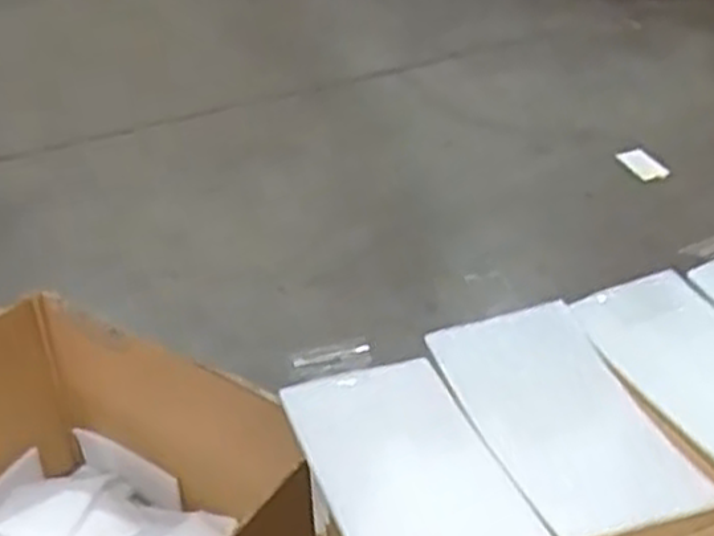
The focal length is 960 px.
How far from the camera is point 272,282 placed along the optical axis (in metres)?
1.614

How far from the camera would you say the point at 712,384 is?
18.14 inches

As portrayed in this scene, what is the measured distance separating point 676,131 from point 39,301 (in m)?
1.340

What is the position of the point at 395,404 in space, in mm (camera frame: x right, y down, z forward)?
(18, 64, 449)

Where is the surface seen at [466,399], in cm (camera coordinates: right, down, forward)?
(5.3, 6.3, 45.7)

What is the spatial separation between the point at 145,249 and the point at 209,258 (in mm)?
110

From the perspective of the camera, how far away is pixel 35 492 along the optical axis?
1.036 m

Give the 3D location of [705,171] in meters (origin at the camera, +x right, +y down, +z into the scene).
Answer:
(0.718, -0.199, 1.950)

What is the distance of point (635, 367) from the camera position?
47.6cm

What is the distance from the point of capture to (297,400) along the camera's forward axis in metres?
0.450

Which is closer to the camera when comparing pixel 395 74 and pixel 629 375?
pixel 629 375

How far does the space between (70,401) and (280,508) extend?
391 millimetres

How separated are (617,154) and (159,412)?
45.82 inches

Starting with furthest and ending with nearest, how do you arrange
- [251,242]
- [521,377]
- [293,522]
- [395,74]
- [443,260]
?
1. [395,74]
2. [443,260]
3. [251,242]
4. [293,522]
5. [521,377]

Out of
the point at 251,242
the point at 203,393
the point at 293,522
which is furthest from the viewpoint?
the point at 251,242

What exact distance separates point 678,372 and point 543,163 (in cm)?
148.4

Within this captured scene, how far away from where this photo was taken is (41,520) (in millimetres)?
1010

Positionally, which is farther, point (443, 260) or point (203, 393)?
point (443, 260)

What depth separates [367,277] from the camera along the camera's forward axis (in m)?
1.811

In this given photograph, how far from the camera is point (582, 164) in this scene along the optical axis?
6.194 ft

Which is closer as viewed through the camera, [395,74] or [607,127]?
[607,127]

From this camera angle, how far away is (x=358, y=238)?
5.996 feet
